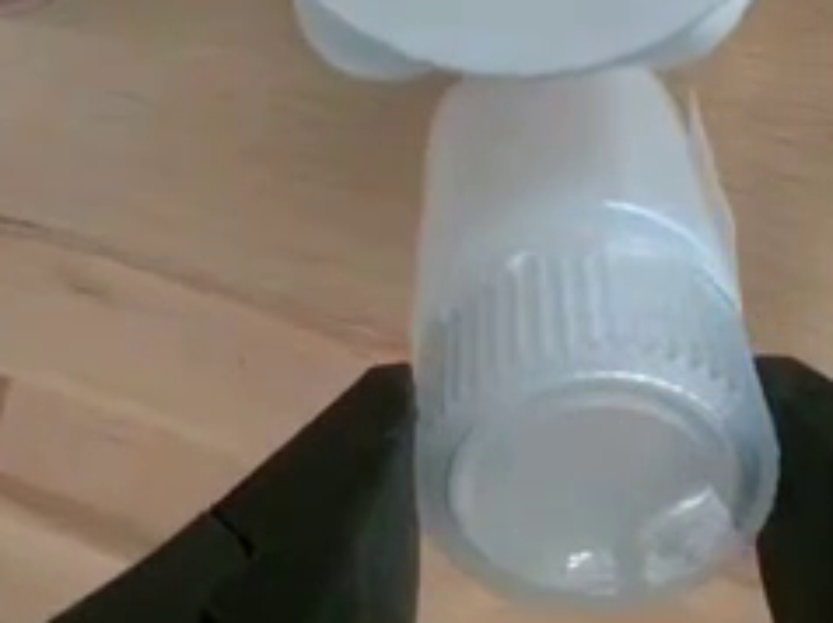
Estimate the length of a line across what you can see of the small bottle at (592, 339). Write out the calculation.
Actual size ≈ 3.0 cm
Edges: (414, 345), (746, 335)
Apparent size = √((746 - 414)² + (345 - 335)²) = 332 px
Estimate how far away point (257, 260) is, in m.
0.31
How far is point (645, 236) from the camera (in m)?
0.11
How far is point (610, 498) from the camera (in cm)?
9.4
